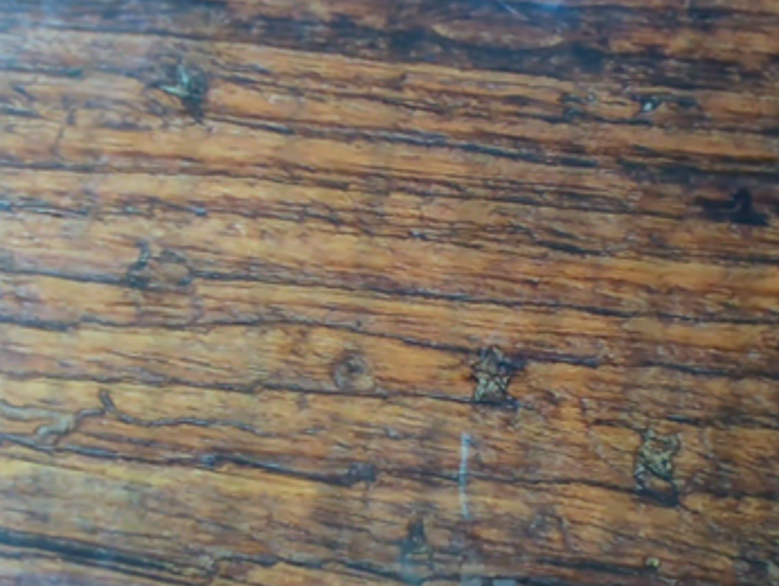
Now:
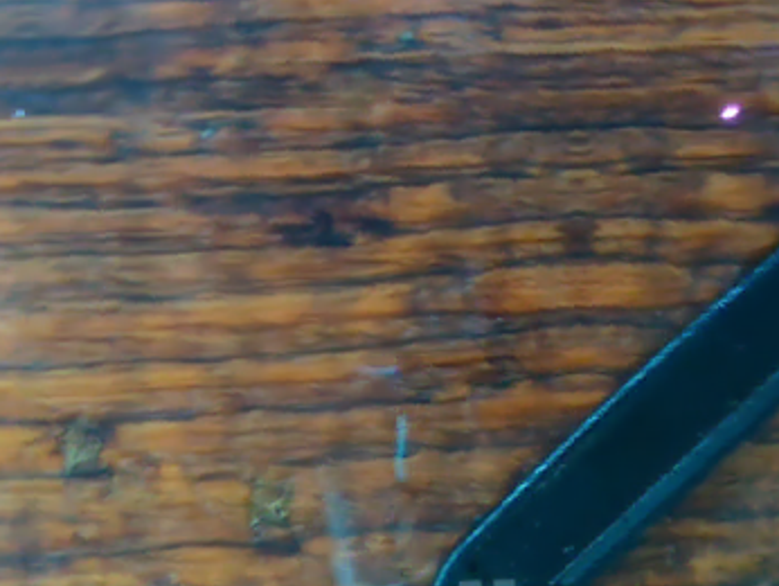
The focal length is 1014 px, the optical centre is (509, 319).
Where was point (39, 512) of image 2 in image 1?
[445, 432]
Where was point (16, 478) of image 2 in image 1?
[429, 398]
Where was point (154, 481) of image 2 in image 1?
[553, 418]
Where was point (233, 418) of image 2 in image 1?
[633, 370]
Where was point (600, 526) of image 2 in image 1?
out of view
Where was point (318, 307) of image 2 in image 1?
[727, 279]
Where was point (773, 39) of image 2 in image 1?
out of view
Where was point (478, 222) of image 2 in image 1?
out of view
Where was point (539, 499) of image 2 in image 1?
out of view
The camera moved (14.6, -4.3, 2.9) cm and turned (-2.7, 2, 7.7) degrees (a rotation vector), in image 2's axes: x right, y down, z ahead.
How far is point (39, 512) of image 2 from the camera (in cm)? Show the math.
Same point in image 1: (445, 432)
Lens distortion: small
With the camera's turn undone = (445, 432) rotated by (2.7, -2, -7.7) degrees = (422, 394)
Parallax in x = 422 − 39 = 383 px
Pixels from centre = 422 − 509 = -87 px
Depth = (focal length × move right − pixels from centre × move ahead) / parallax = (1014 × 14.6 − (-87) × 2.9) / 383 = (14804.4 − (-252.3)) / 383 = 15056.7 / 383 = 39.3 cm
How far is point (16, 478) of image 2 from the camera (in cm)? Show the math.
Same point in image 1: (429, 398)
Lens distortion: small
With the camera's turn undone = (429, 398) rotated by (2.7, -2, -7.7) degrees = (402, 363)
Parallax in x = 402 − 16 = 386 px
Pixels from centre = 402 − 509 = -107 px
Depth = (focal length × move right − pixels from centre × move ahead) / parallax = (1014 × 14.6 − (-107) × 2.9) / 386 = (14804.4 − (-310.3)) / 386 = 15114.7 / 386 = 39.2 cm
